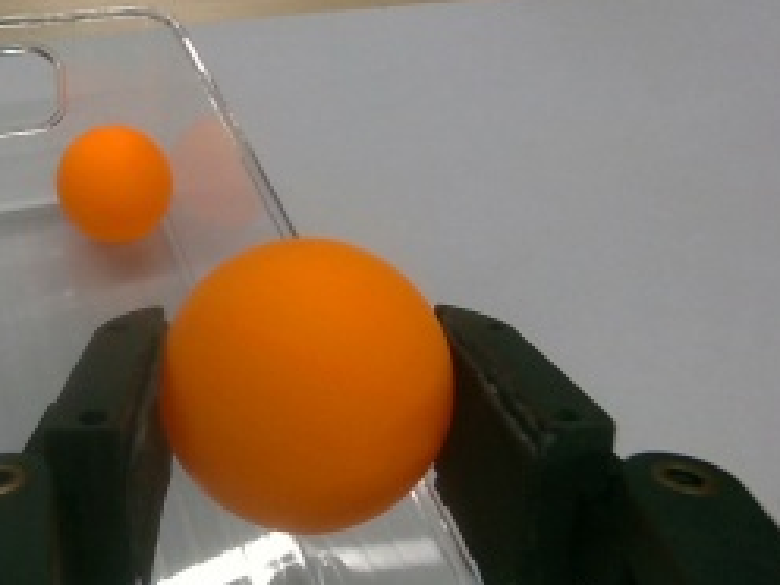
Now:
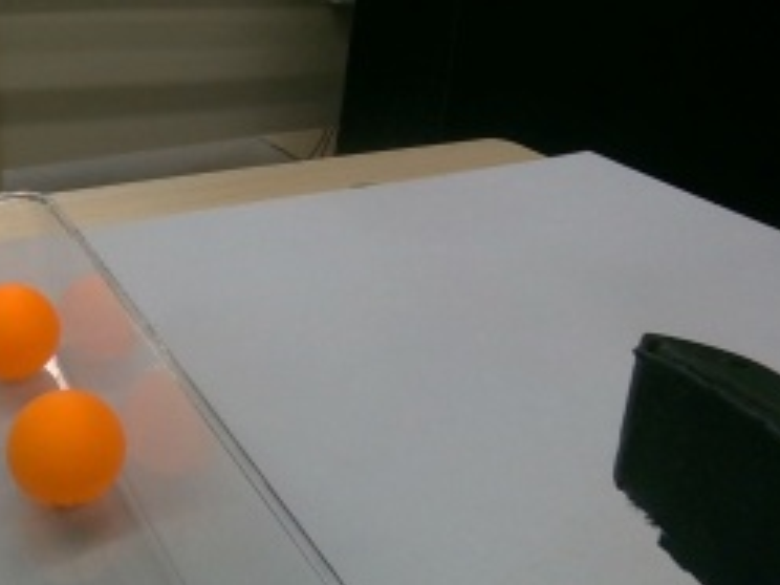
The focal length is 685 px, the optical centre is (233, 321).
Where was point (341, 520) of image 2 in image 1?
hidden
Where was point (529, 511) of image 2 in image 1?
hidden
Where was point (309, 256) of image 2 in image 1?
[471, 93]
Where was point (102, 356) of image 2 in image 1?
[216, 215]
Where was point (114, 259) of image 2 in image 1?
[233, 75]
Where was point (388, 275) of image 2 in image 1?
[566, 131]
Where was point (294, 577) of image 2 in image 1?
[424, 536]
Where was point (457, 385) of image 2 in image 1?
[636, 301]
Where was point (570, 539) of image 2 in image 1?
hidden
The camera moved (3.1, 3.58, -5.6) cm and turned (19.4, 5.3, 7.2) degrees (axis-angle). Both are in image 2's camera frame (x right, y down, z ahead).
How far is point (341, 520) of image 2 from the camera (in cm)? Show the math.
Match in image 1: hidden, so can't triangulate
Estimated depth ≈ 25.7 cm
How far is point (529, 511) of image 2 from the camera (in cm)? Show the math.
Match in image 1: hidden, so can't triangulate
Estimated depth ≈ 27.0 cm
